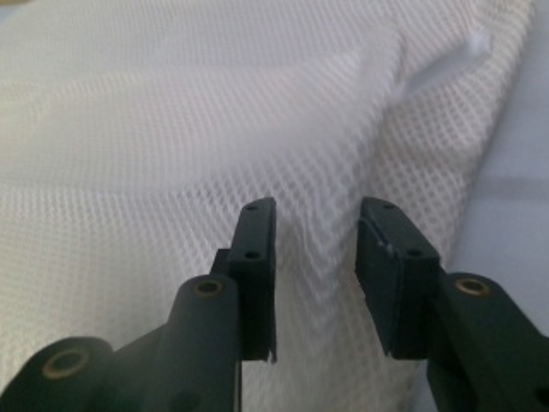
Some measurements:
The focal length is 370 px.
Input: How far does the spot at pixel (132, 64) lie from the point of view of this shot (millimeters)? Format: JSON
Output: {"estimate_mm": 238}
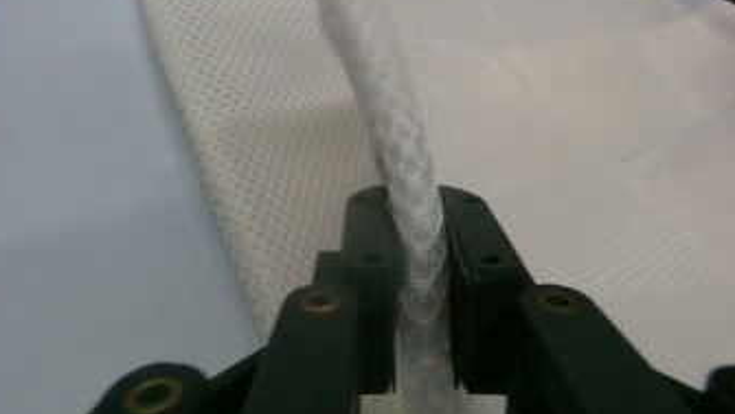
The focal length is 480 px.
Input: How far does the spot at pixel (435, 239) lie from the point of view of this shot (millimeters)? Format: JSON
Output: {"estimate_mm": 91}
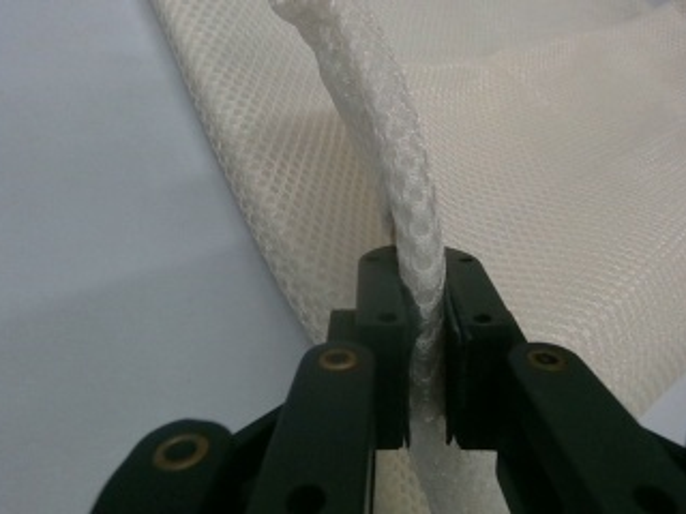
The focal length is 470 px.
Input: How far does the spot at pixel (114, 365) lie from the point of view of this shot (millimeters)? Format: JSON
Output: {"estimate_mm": 121}
